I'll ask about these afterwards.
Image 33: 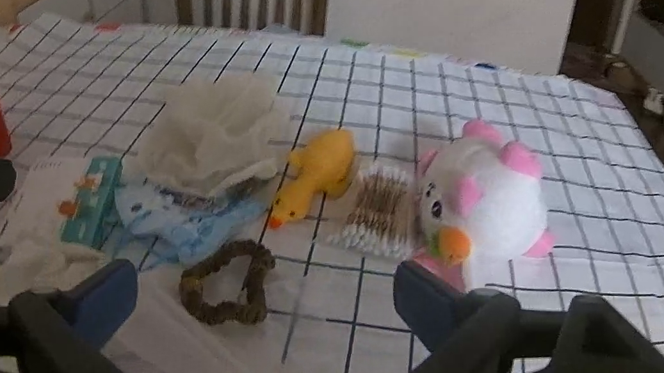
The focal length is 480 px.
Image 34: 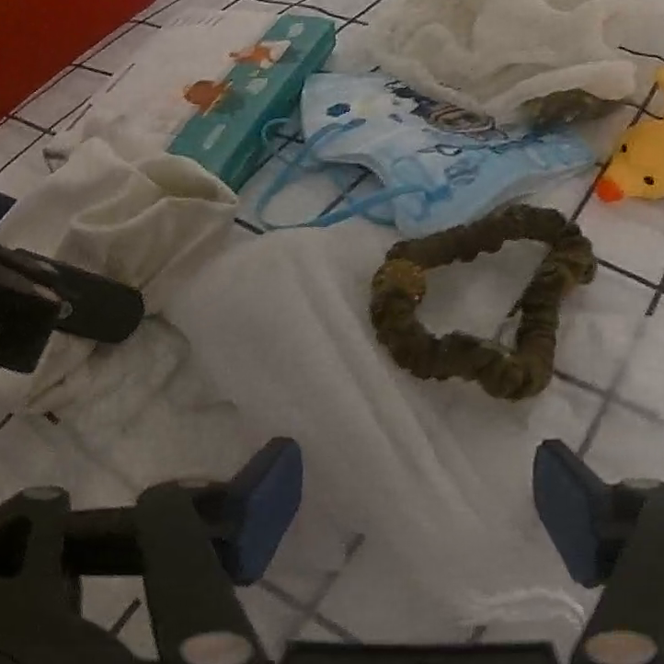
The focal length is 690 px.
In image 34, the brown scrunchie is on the right.
